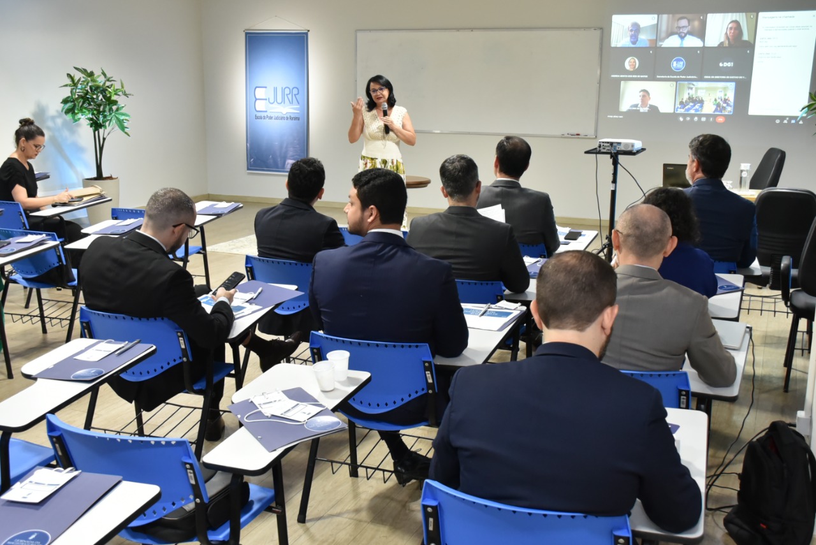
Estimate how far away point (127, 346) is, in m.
2.66
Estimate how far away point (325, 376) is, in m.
2.33
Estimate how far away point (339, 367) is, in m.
2.42
